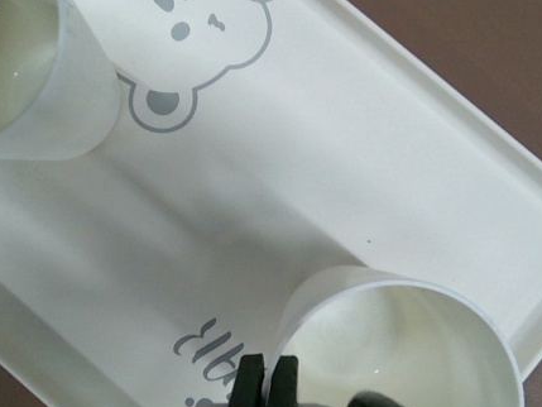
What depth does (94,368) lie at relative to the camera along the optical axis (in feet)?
0.734

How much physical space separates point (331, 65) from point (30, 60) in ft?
0.453

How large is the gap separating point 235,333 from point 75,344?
7.3 cm

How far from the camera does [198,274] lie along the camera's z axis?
0.225 metres

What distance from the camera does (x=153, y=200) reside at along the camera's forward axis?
0.750 ft

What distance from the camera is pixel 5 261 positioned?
0.229 metres

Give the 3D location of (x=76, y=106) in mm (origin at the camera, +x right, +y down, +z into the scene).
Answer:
(-69, -35, 178)

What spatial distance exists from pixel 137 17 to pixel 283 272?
0.457ft

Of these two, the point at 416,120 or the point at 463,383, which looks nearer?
the point at 463,383

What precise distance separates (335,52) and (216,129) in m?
0.067

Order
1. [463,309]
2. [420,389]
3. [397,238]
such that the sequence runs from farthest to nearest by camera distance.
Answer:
[397,238]
[420,389]
[463,309]

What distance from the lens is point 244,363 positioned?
0.153 m

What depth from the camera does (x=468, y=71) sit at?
229 mm

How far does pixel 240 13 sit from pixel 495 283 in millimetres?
174

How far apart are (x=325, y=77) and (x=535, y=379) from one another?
0.561 ft

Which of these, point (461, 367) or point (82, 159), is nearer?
point (461, 367)

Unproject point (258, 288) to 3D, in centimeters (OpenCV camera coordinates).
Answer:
(-0.5, 3.9, 22.3)

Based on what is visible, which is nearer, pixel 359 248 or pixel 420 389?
pixel 420 389

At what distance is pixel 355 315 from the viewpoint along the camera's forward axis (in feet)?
0.713

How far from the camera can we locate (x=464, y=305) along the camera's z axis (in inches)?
5.98

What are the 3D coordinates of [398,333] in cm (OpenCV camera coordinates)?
(5.7, 5.8, 21.5)

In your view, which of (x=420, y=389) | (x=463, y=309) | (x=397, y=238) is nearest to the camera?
(x=463, y=309)

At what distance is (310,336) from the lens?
0.217 meters
